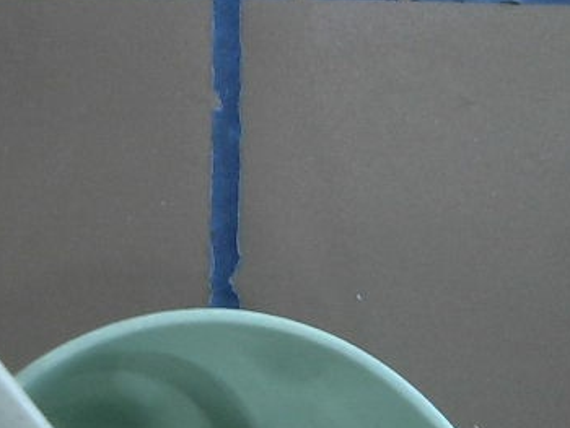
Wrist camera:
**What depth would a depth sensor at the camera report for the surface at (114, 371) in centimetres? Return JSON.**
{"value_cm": 19.1}

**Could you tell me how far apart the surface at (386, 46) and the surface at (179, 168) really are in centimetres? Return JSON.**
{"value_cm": 8.2}

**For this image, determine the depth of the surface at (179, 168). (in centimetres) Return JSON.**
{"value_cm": 23.9}

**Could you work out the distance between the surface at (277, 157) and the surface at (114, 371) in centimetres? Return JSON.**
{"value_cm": 9.0}

